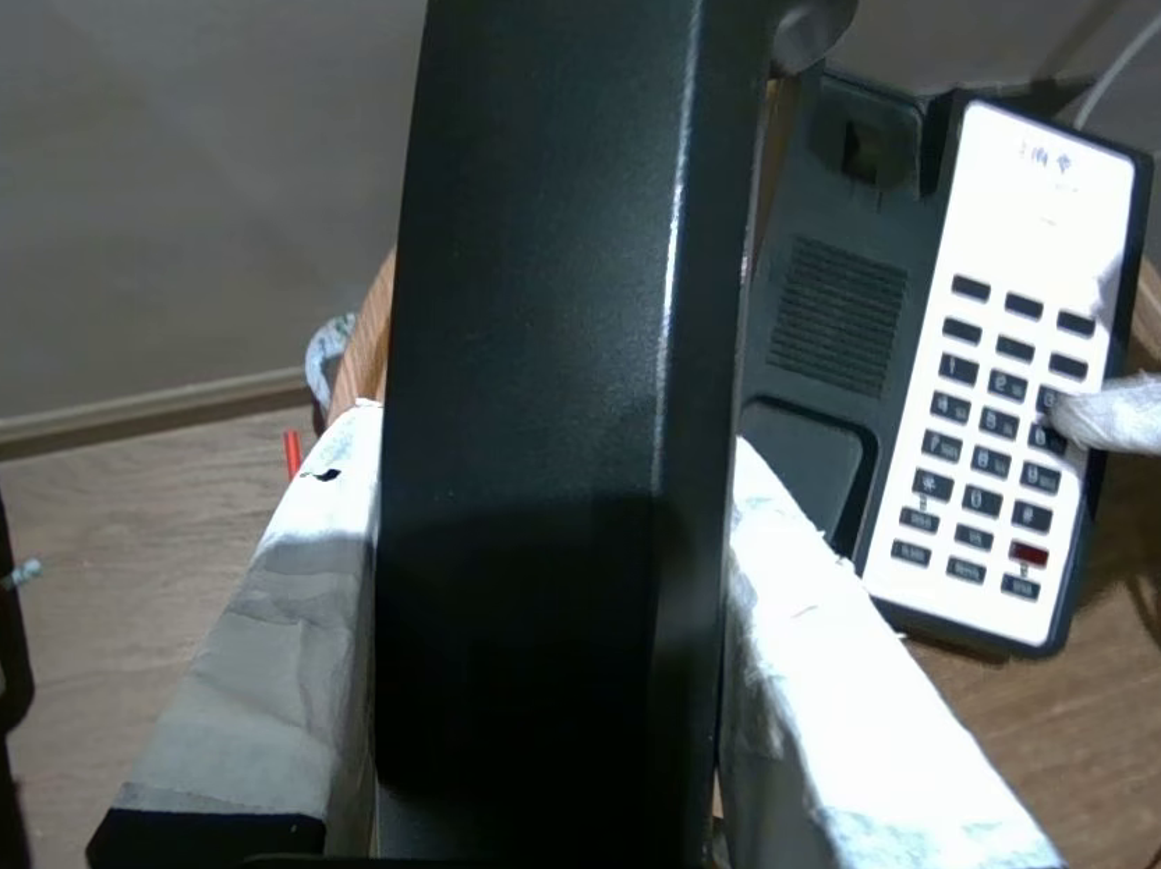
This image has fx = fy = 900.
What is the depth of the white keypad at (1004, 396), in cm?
35.9
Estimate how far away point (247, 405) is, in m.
0.959
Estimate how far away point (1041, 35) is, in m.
0.587
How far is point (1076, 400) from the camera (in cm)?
31.6
